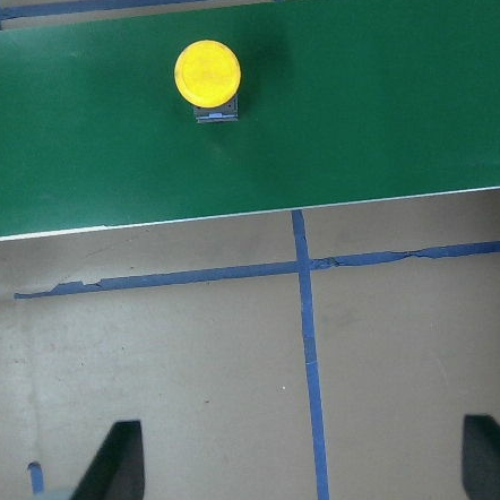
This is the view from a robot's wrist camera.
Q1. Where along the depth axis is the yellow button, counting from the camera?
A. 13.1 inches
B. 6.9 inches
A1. A

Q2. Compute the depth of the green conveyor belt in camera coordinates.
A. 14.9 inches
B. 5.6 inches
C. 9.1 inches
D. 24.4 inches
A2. A

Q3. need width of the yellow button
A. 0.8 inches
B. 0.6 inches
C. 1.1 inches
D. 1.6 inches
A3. D

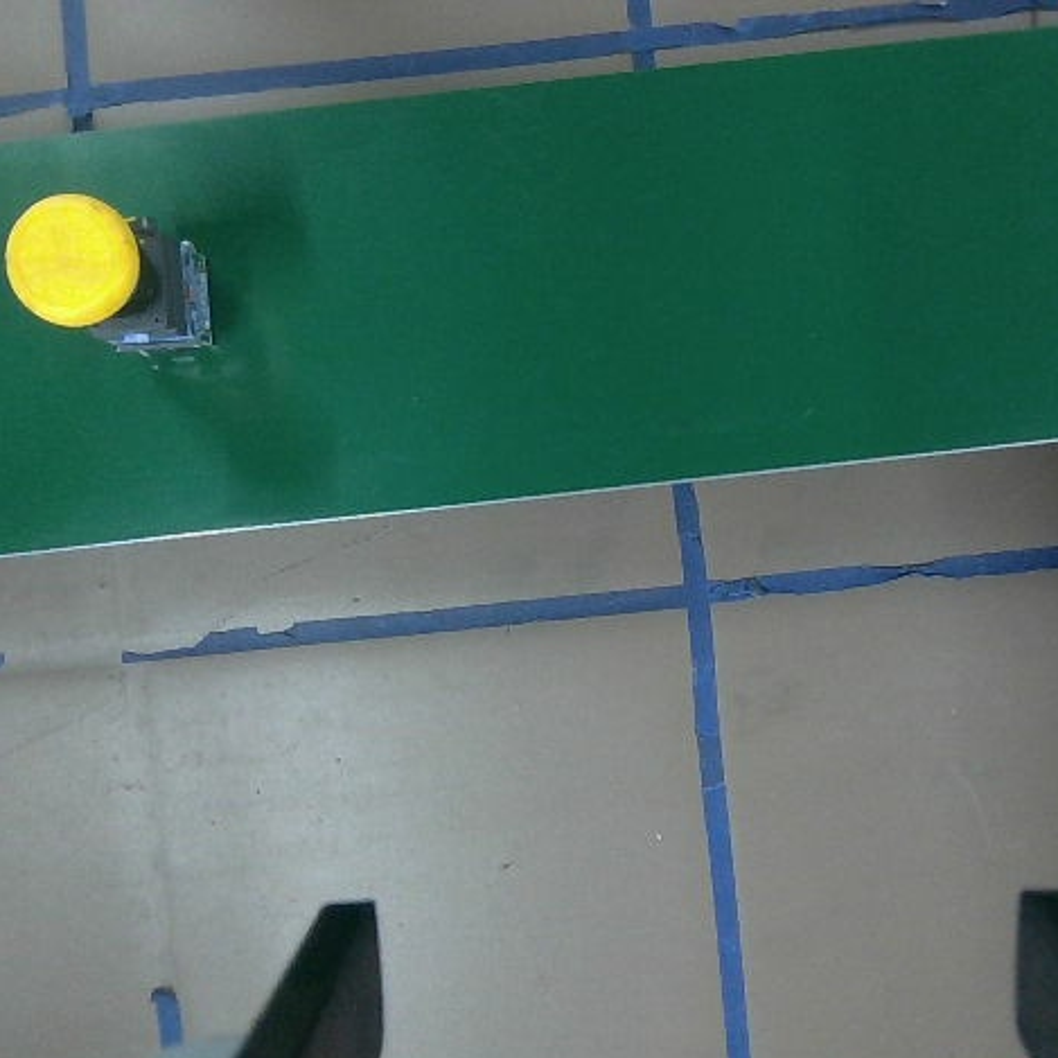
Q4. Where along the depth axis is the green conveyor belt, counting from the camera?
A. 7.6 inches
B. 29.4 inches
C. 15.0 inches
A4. C

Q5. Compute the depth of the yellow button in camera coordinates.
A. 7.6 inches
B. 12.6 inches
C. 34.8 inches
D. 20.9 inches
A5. B

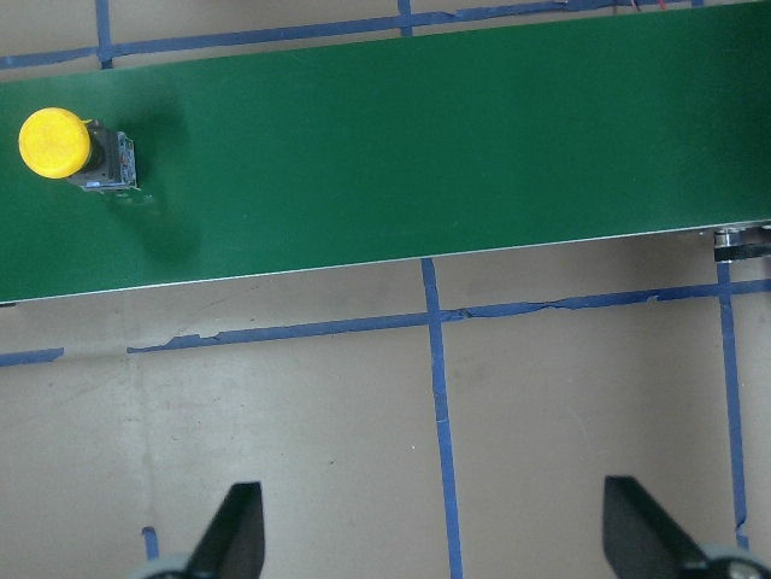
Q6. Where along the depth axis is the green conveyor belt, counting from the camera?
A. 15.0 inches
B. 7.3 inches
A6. A

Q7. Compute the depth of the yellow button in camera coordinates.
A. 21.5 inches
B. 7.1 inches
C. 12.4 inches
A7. C

